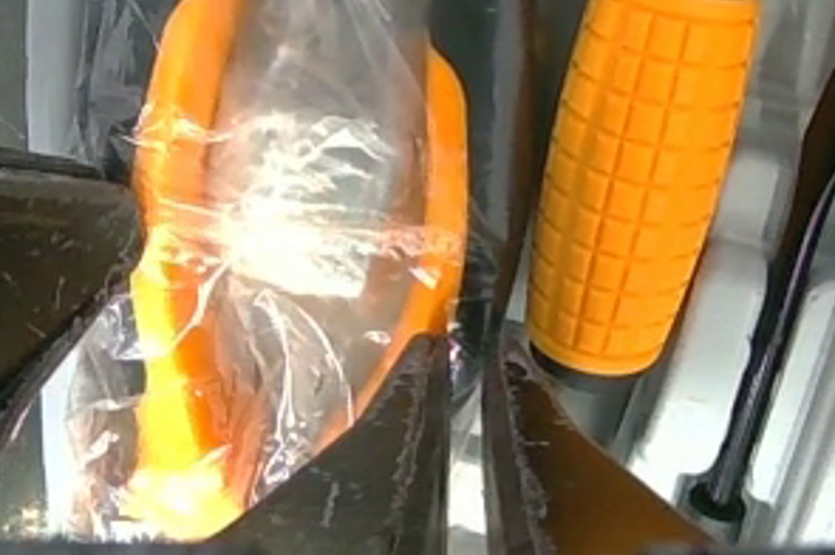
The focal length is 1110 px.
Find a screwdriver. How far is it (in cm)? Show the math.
Position in the image: (660, 58)
Opposite edges: (548, 165), (715, 208)
Apparent size = √((715 − 548)² + (208 − 165)²) = 172 px
Physical size ≈ 2.1 cm
Depth = focal length × physical size / apparent size = 1110 × 2.1 / 172 = 13.6 cm
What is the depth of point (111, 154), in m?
0.144
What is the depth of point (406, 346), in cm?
14.3
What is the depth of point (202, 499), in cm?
16.8
